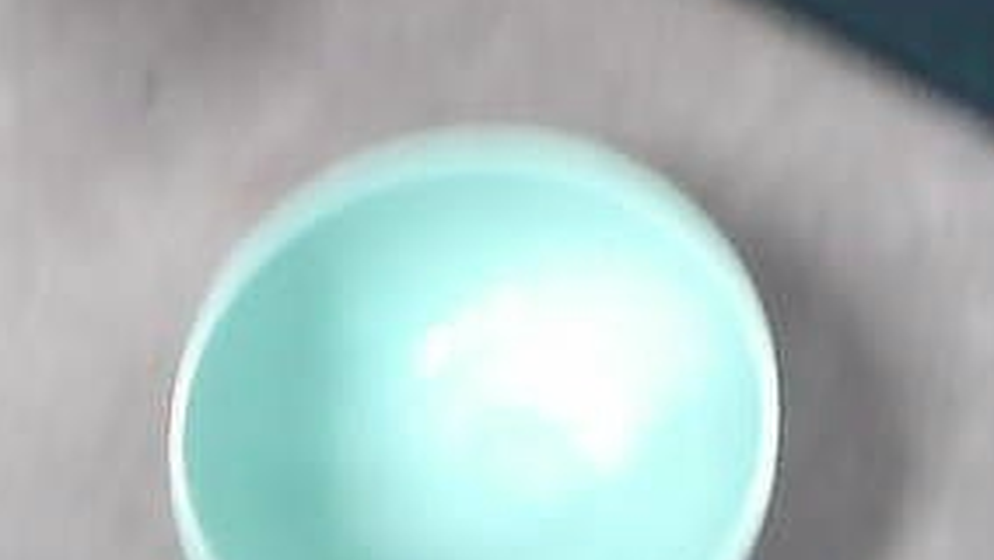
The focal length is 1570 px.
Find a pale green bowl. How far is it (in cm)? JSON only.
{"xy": [481, 383], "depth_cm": 36.3}
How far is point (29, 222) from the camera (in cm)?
42.3
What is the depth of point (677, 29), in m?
0.38
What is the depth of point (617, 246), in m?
0.33
